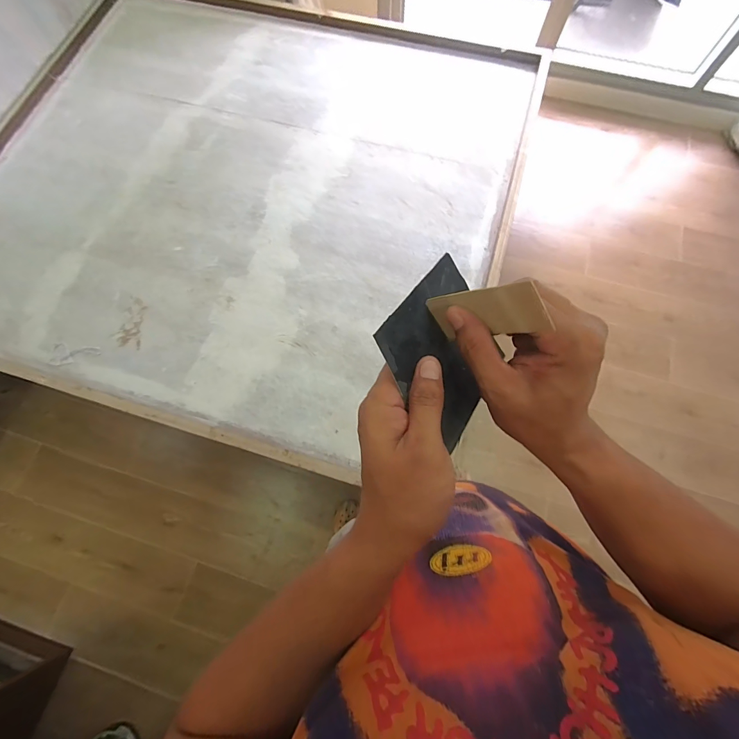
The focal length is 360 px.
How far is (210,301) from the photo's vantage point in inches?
48.40

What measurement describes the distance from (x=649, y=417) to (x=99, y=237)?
222.2cm

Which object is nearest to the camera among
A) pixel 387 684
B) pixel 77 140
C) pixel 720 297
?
pixel 387 684

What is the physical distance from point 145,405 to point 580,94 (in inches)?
103.04

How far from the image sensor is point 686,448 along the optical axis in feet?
4.55

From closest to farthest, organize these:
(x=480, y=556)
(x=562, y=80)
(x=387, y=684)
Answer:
(x=387, y=684) → (x=480, y=556) → (x=562, y=80)

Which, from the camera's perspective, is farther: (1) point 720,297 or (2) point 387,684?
(1) point 720,297

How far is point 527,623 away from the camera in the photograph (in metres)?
0.26

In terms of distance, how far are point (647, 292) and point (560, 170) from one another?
3.624 ft

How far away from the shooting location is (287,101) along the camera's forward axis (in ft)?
5.08

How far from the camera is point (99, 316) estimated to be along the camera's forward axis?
1.19 meters

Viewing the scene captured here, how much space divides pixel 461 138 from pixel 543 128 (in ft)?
3.28

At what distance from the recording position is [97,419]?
1.56 metres

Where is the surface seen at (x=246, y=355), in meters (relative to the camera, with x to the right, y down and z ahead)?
(-0.409, -0.048, 1.196)

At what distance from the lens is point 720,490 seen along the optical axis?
1.34 meters

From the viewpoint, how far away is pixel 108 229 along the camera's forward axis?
1314 mm

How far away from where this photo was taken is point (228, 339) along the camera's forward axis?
120.7cm

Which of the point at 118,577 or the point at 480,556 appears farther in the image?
the point at 118,577

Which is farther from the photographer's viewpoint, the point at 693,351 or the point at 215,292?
the point at 693,351

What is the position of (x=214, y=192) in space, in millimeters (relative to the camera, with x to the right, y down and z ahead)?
(-594, -680, 1377)

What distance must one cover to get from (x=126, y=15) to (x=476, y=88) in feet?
5.58

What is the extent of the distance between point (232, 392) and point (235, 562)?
66.7cm

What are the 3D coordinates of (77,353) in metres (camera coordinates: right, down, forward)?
(-0.951, -0.053, 1.168)
